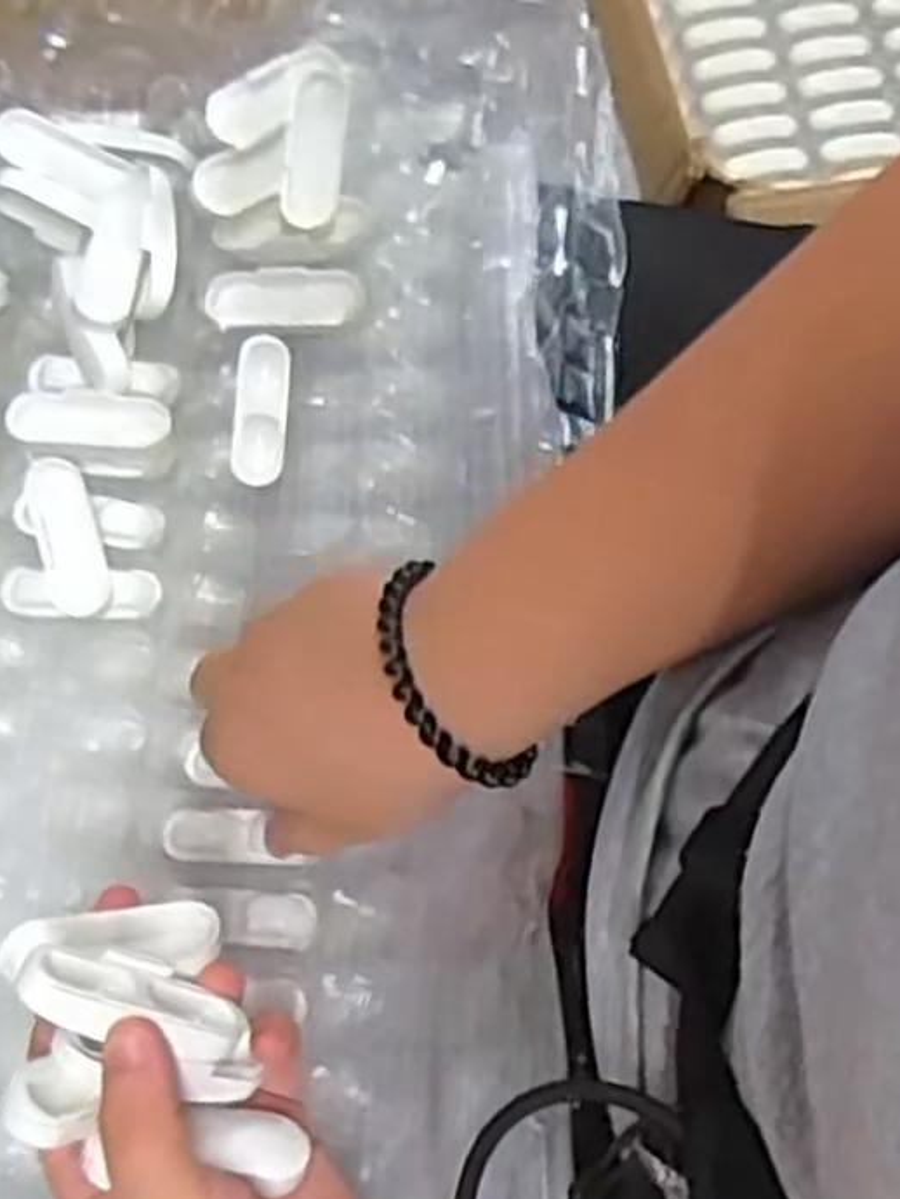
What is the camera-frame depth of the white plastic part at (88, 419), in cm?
53.1
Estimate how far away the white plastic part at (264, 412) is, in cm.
53.6
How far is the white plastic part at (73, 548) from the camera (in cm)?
53.1
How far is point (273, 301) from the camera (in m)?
0.537
